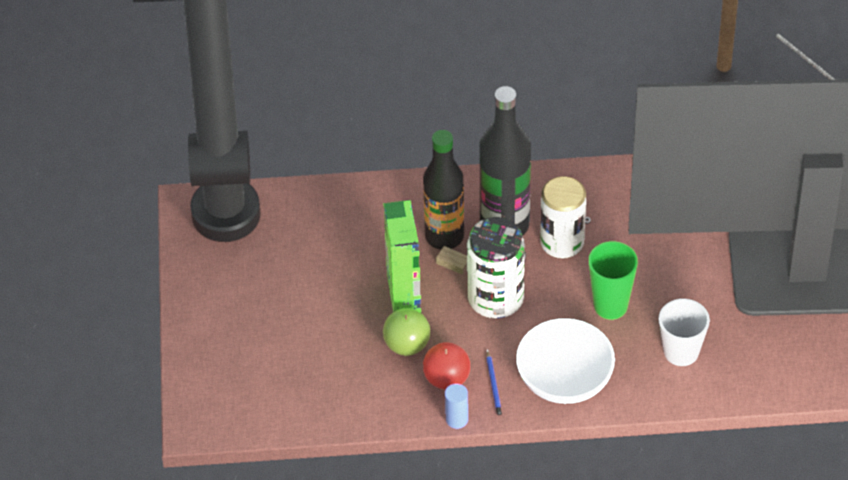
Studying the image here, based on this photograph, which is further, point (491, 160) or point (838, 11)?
point (838, 11)

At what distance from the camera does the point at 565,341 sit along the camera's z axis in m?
4.200

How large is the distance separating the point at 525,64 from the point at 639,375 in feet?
4.400

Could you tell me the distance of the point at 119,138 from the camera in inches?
209.29

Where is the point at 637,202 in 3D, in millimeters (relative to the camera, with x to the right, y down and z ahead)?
(309, -54, 4149)

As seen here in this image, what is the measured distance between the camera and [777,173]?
161.45 inches

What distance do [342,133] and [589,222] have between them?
1.059 meters

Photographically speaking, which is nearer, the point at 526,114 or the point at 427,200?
the point at 427,200

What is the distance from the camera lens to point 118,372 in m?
4.996

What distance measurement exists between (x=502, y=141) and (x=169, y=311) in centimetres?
56.1

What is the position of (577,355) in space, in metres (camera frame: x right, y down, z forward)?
(0.225, 0.169, 4.197)

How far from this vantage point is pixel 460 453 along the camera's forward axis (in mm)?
4881

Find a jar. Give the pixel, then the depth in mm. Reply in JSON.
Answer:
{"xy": [495, 267], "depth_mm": 4142}

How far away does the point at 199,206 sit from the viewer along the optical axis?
4.341m

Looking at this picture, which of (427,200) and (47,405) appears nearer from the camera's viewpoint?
(427,200)

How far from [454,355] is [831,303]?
1.881 ft

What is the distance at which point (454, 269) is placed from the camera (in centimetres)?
429.8

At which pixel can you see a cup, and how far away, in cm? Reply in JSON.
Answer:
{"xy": [683, 330], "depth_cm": 420.4}

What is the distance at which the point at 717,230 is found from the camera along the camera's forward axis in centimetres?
420.5
